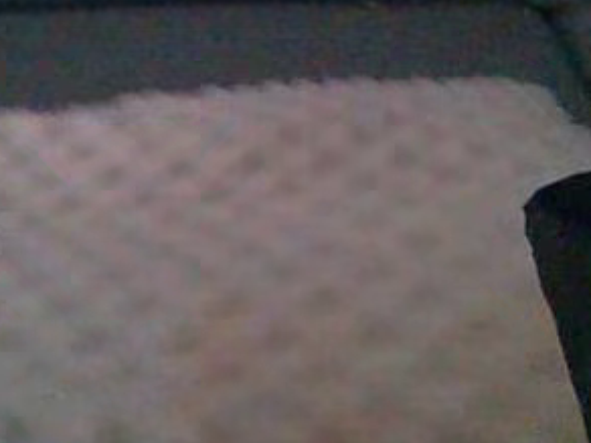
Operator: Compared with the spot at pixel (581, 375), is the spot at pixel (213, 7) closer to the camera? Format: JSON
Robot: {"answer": false}
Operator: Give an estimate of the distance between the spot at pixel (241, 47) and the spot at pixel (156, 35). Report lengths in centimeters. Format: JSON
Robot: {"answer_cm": 6.4}
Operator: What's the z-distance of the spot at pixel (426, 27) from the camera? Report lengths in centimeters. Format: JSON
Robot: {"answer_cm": 55.6}
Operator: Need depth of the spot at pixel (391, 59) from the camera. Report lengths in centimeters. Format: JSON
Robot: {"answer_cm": 51.7}
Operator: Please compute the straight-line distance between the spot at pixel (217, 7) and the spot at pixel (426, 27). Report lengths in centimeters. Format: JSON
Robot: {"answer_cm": 14.8}
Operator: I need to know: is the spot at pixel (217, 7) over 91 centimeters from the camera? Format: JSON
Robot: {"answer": false}
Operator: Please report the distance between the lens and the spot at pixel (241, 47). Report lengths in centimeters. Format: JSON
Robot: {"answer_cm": 53.2}
